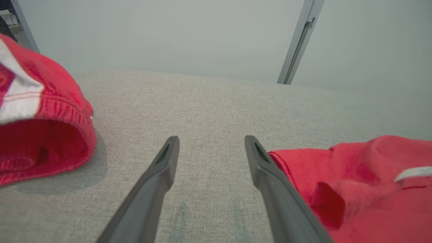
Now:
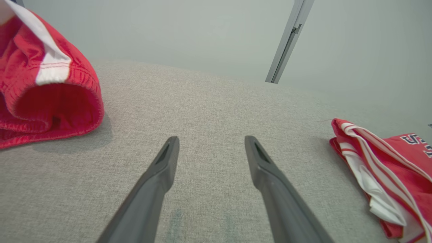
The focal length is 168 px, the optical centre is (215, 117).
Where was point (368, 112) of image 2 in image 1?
[401, 114]
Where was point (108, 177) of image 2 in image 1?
[100, 228]
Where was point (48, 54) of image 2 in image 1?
[15, 81]
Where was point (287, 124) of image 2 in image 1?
[314, 138]
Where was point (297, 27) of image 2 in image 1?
[310, 20]
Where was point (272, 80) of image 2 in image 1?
[284, 81]
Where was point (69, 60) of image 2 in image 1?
[41, 87]
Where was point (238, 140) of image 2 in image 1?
hidden
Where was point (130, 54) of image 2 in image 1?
[134, 63]
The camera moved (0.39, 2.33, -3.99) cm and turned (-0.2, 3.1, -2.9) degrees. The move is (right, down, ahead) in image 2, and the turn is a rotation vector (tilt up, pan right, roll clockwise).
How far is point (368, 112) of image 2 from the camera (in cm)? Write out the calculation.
Match in image 1: (401, 114)
Lens distortion: too large to triangulate
Estimated depth ≈ 40.1 cm
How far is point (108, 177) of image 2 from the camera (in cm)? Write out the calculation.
Match in image 1: (100, 228)
Lens distortion: too large to triangulate
Estimated depth ≈ 16.4 cm
